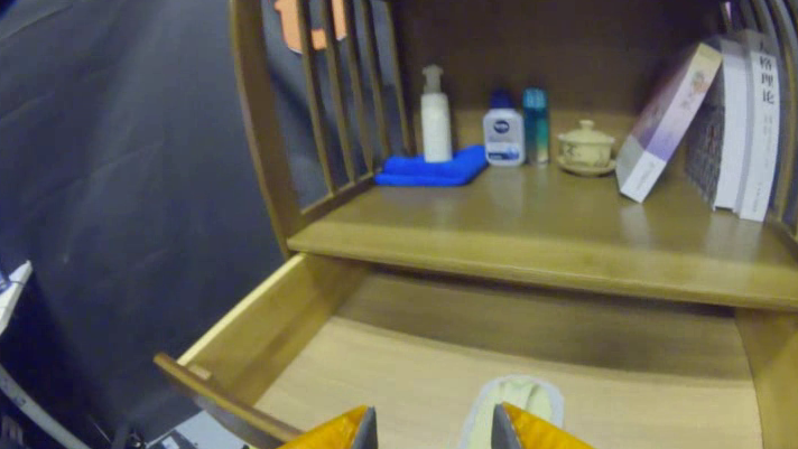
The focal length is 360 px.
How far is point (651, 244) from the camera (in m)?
0.288
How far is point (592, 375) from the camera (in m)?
0.304
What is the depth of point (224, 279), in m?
1.078
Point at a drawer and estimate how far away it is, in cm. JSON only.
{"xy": [697, 386], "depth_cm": 26.1}
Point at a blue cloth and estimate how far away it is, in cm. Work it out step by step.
Location: (404, 170)
Edges: (374, 177), (486, 163)
Span in pixels = √((486 - 374)² + (177 - 163)²) = 113 px
Real span ≈ 16.7 cm
Distance = focal length × real span / span in pixels = 360 × 16.7 / 113 = 53.2 cm
